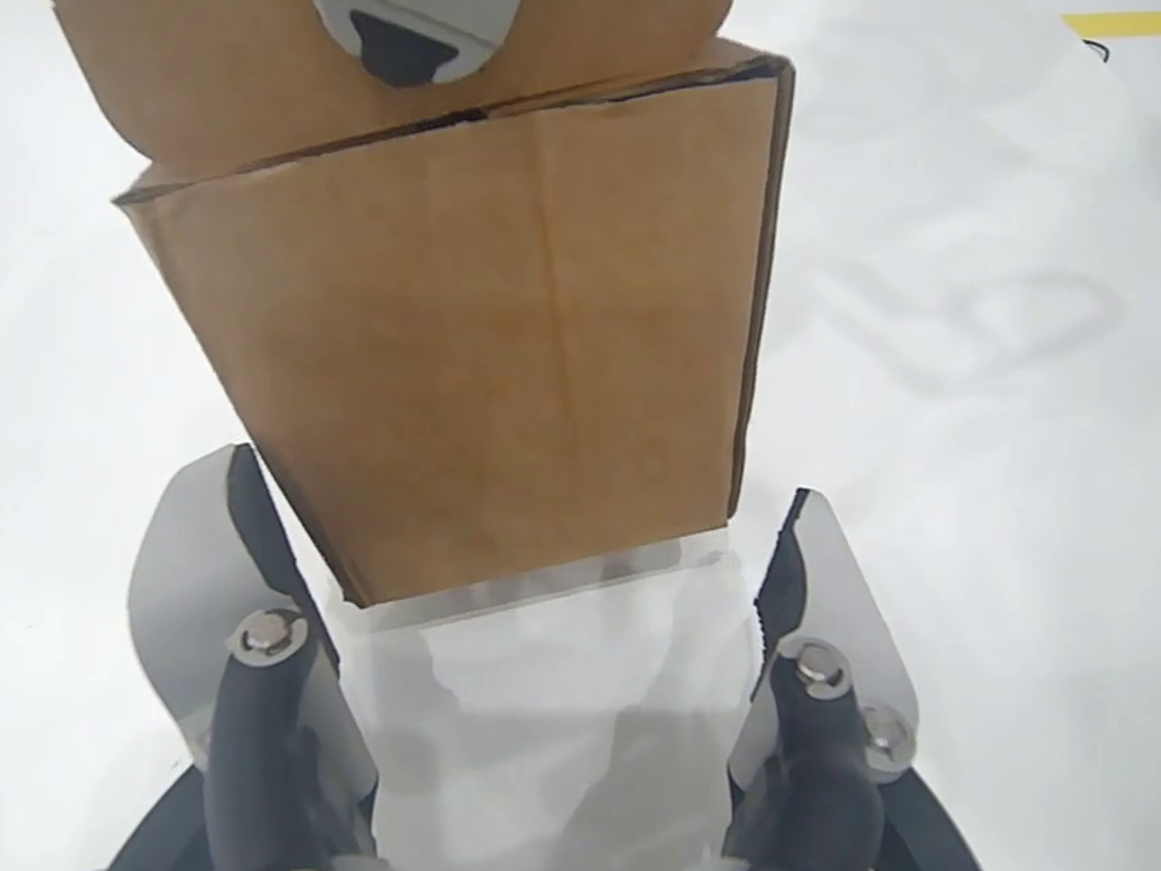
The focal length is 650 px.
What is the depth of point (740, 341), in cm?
10.7
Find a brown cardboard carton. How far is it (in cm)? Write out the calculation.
Pixel: (477, 313)
Edge pixels: (174, 297), (779, 163)
Size in the image = √((779 - 174)² + (297 - 163)²) = 620 px
Real size ≈ 8.7 cm
Depth = focal length × real size / size in the image = 650 × 8.7 / 620 = 9.1 cm
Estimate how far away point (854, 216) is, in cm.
20.9
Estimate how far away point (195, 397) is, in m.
0.192
